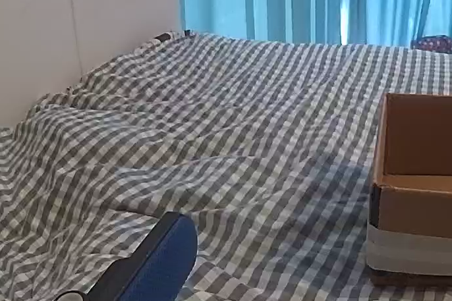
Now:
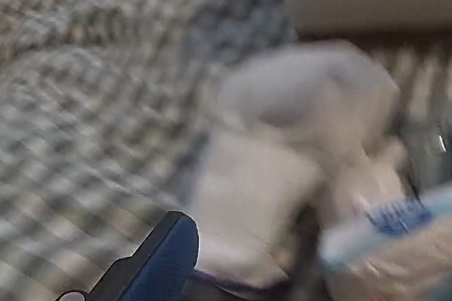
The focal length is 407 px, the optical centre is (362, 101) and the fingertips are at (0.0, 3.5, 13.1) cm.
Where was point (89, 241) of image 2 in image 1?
out of view
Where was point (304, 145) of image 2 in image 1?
out of view
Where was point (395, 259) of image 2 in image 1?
out of view
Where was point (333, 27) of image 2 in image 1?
[401, 272]
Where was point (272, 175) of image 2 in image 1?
out of view
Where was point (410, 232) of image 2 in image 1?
out of view
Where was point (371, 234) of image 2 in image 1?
out of view
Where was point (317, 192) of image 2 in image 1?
out of view
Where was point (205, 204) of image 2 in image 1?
out of view
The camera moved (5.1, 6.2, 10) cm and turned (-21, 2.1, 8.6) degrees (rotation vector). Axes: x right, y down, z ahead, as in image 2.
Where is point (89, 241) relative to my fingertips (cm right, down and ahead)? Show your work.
In image 1: out of view, so can't triangulate
Estimated depth ~ 13.7 cm
Right of the camera ~ -11.6 cm
Down from the camera ~ 6.0 cm
From the fingertips = (right, down, depth) - fingertips = (-11.6, 6.0, 13.7) - (0.0, 3.5, 13.1) = (-11.6, 2.5, 0.6) cm
Between the fingers? no
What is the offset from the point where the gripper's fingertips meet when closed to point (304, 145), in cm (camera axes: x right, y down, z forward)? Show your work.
In image 1: out of view, so can't triangulate
Estimated depth ~ 16.1 cm
Right of the camera = (x - centre x) * depth / focal length = (304 - 362) * 16.1 / 407 = -2.3 cm
Down from the camera = (y - centre y) * depth / focal length = (145 - 101) * 16.1 / 407 = 1.7 cm
From the fingertips = (right, down, depth) - fingertips = (-2.3, 1.7, 16.1) - (0.0, 3.5, 13.1) = (-2.3, -1.8, 3.0) cm
Between the fingers? no
